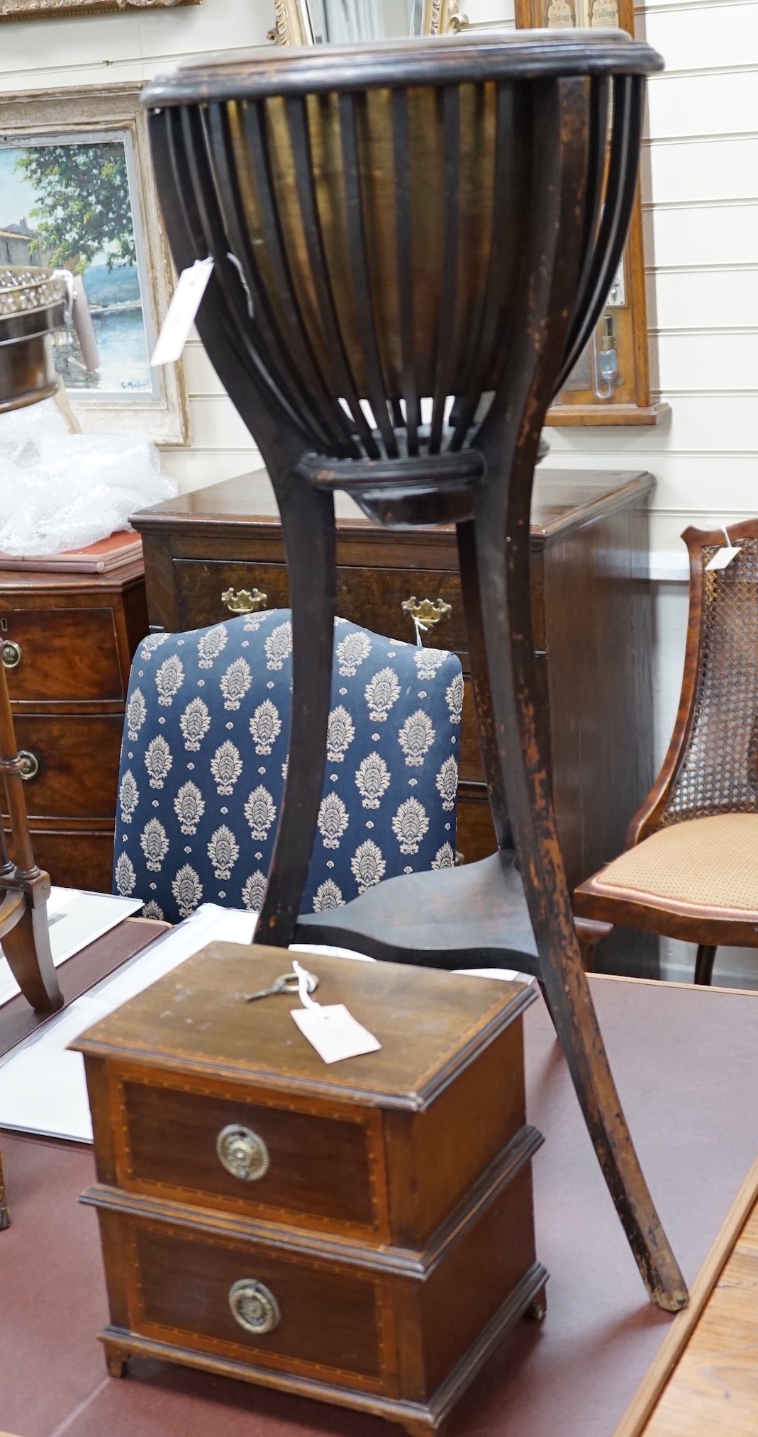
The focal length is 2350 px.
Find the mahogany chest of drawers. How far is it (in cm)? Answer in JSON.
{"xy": [426, 565], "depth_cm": 329.7}
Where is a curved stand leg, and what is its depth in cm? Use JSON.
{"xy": [554, 886], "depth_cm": 165.3}
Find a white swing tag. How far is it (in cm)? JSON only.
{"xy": [181, 312], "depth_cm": 157.5}
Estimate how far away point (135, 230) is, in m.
3.99
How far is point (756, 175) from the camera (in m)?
3.38
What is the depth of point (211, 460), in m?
4.05
